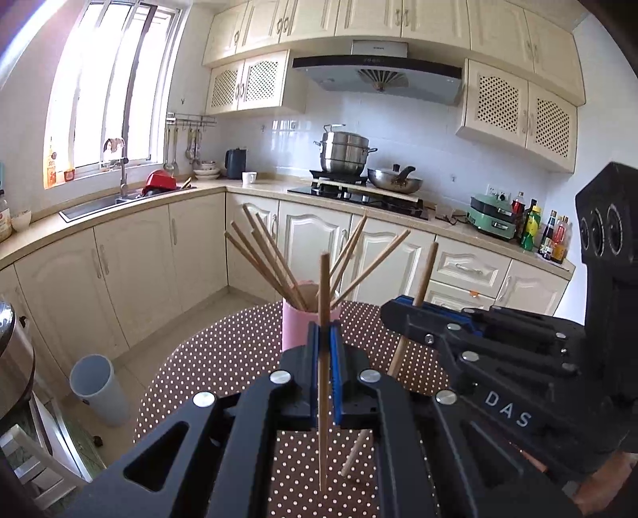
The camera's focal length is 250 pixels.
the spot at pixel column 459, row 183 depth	132.9 cm
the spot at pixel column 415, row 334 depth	11.8 cm
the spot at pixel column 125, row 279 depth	87.2 cm
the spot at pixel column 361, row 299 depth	127.7 cm
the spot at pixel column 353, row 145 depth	122.1 cm
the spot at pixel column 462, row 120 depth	94.4 cm
